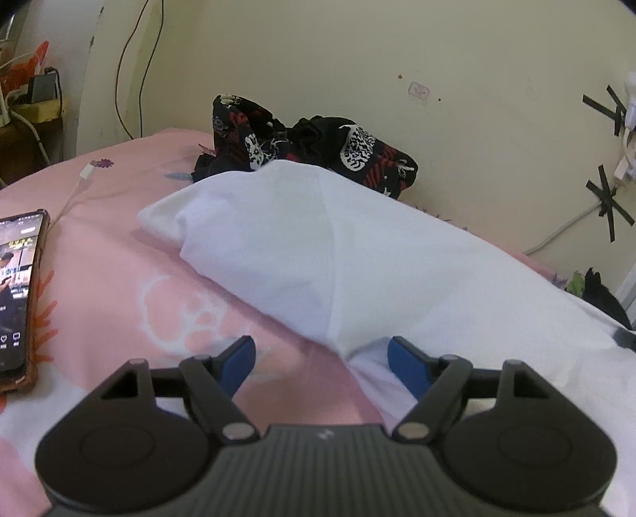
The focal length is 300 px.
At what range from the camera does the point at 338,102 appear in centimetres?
46.2

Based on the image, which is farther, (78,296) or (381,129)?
(381,129)

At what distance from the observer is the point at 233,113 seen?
291mm

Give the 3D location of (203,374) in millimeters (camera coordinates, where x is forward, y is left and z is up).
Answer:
(83, 38, -32)

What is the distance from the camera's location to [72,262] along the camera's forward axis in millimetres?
157

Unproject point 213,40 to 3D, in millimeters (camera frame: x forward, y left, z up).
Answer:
(410, 215, 444)

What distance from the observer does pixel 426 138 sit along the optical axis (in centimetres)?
47.5

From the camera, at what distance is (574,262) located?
0.533 metres

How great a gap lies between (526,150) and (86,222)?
67.4 cm

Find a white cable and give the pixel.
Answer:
(87, 170)

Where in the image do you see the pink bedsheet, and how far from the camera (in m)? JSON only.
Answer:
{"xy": [99, 286], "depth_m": 0.154}

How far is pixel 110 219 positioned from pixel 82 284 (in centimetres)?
8.7

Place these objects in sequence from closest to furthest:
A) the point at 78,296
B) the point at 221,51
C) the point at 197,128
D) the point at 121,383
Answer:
the point at 121,383
the point at 78,296
the point at 221,51
the point at 197,128

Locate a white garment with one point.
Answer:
(338, 247)

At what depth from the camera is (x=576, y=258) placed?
0.528 metres

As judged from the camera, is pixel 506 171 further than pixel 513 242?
No

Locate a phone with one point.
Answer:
(16, 294)

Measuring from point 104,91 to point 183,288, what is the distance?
1.828ft

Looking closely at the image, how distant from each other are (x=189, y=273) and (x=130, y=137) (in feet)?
1.798

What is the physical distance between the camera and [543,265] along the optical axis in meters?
0.555

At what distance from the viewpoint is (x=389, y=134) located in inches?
18.98
